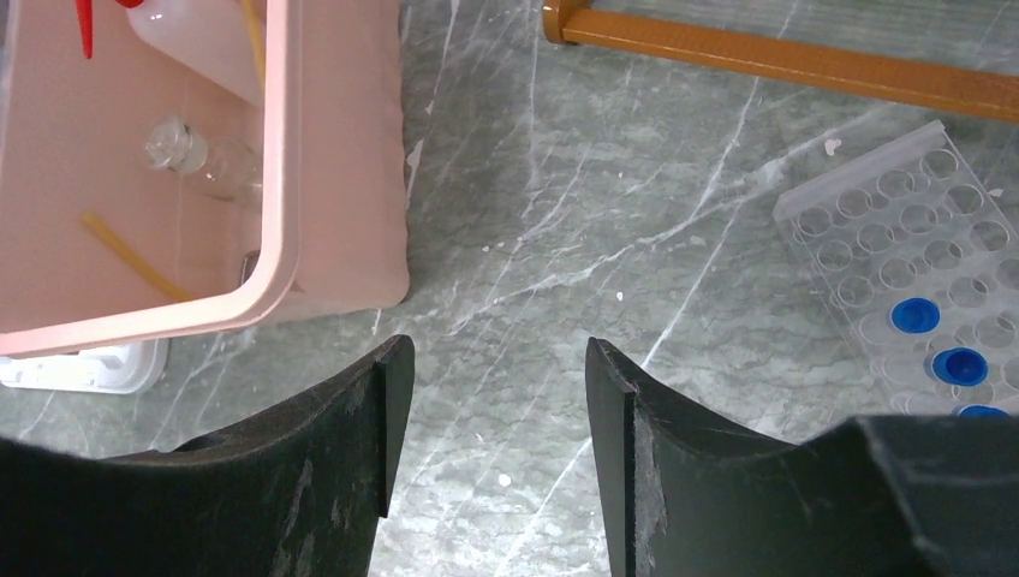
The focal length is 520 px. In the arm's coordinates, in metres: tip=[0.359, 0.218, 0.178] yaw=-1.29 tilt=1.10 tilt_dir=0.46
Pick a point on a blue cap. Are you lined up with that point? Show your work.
Blue cap: at (915, 313)
Going straight down, the gripper lands at: (607, 372)
Gap right in the image ≈ 0.129 m
Gap up in the image ≈ 0.016 m
Image right, in the arm's axes = (cos(yaw), sin(yaw)) = (cos(-1.29), sin(-1.29)) = (0.277, -0.961)
Image up, in the arm's axes = (-sin(yaw), cos(yaw)) = (0.961, 0.277)
Move = gap right * image right + gap up * image up = 0.129 * (0.277, -0.961) + 0.016 * (0.961, 0.277) = (0.051, -0.120) m
New position = tip + move = (0.359, 0.218) + (0.051, -0.120) = (0.410, 0.098) m
Distance to move = sqrt(0.051^2 + (-0.120)^2) = 0.130 m
Lined up (within 0.02 m)? 0.130 >= 0.02, so no
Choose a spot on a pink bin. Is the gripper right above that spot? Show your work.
Pink bin: at (327, 231)
Going straight down, the gripper lands at: (607, 372)
Gap right in the image ≈ -0.117 m
Gap up in the image ≈ 0.067 m
Image right, in the arm's axes = (cos(yaw), sin(yaw)) = (cos(-1.29), sin(-1.29)) = (0.277, -0.961)
Image up, in the arm's axes = (-sin(yaw), cos(yaw)) = (0.961, 0.277)
Move = gap right * image right + gap up * image up = -0.117 * (0.277, -0.961) + 0.067 * (0.961, 0.277) = (0.032, 0.131) m
New position = tip + move = (0.359, 0.218) + (0.032, 0.131) = (0.391, 0.349) m
Distance to move = sqrt(0.032^2 + 0.131^2) = 0.135 m
Lined up (within 0.02 m)? 0.135 >= 0.02, so no
